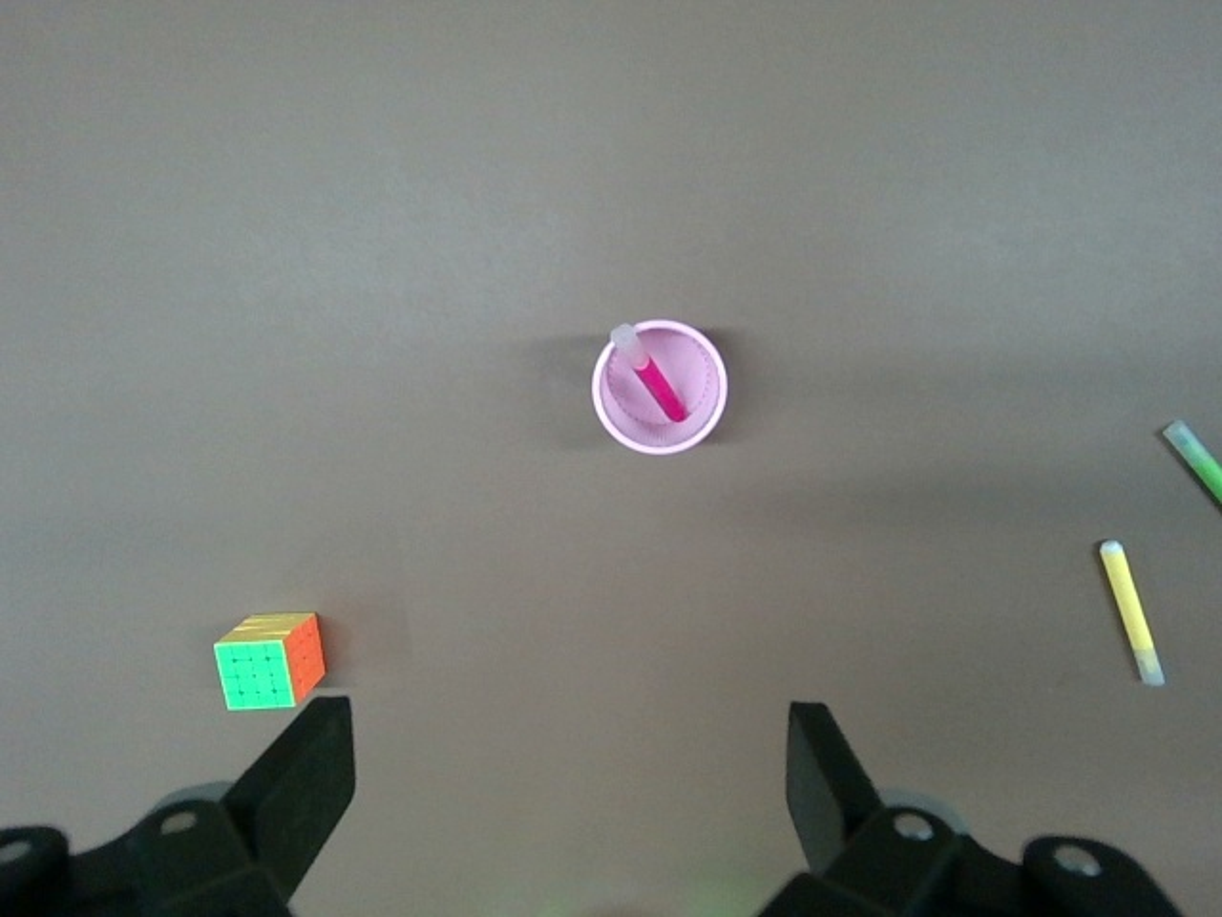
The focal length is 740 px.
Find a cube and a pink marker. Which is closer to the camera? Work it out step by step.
Cube: pixel (270, 660), depth ≈ 59.5 cm
Pink marker: pixel (625, 339), depth ≈ 47.6 cm
Compare the depths: 47.6 < 59.5
Closer to the camera: pink marker
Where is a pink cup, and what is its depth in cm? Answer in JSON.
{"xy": [621, 419], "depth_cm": 55.3}
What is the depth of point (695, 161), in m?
0.556
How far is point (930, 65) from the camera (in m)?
0.534
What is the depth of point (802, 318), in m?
0.575
